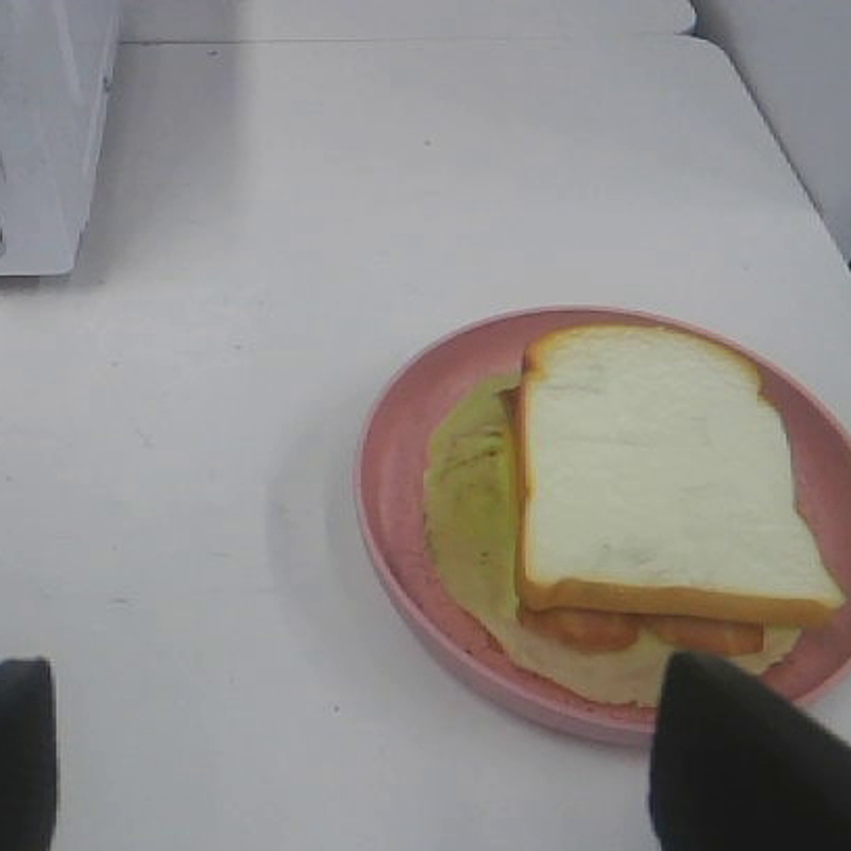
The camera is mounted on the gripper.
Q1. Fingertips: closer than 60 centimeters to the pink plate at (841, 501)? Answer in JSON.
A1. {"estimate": true}

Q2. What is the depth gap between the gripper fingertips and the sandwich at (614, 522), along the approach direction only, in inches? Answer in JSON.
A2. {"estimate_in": 9}

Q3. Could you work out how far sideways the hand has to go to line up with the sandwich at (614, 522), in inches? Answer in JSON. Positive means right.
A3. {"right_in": 4}

